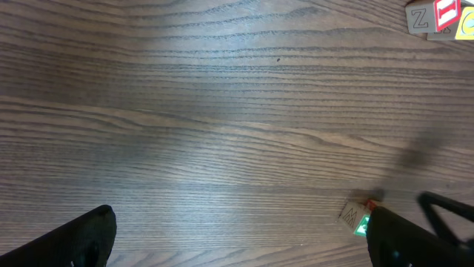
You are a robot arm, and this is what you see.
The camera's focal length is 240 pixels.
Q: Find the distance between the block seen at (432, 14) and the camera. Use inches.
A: 9.0in
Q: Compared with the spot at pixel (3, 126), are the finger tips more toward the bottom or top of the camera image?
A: bottom
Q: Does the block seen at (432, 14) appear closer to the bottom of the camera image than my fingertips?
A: no
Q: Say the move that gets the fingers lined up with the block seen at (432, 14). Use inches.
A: right by 7.3in / up by 2.9in
